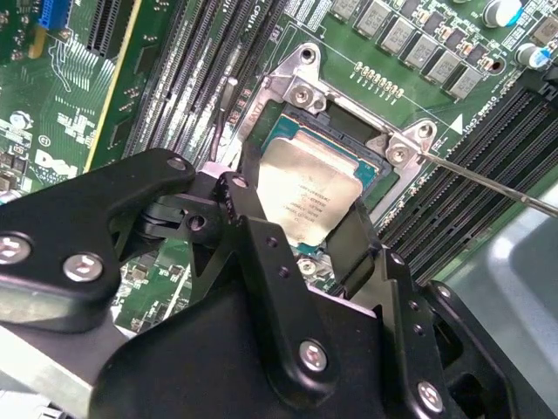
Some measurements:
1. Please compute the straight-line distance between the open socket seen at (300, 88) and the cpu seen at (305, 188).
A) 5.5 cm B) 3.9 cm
B) 3.9 cm
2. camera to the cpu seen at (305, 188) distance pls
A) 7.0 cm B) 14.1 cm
B) 14.1 cm
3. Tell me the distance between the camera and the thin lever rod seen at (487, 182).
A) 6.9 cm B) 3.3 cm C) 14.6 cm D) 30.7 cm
C) 14.6 cm
